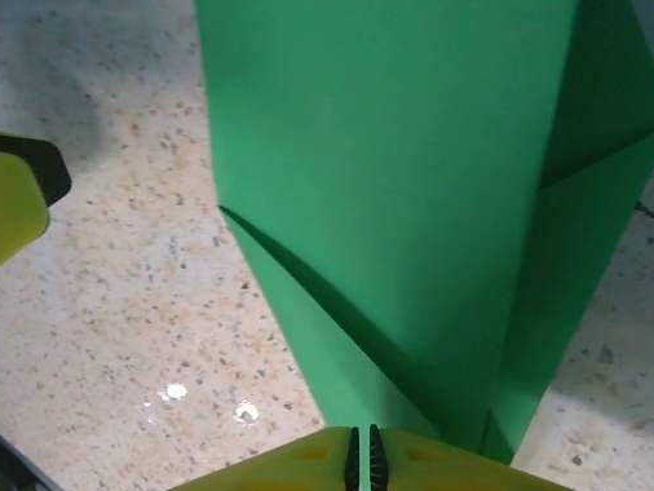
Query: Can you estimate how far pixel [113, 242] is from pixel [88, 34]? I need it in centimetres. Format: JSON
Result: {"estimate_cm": 6.6}
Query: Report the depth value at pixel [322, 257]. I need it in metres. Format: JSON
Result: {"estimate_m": 0.108}
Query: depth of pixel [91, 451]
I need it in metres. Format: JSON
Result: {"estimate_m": 0.245}
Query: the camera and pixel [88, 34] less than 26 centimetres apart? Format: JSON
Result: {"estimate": true}
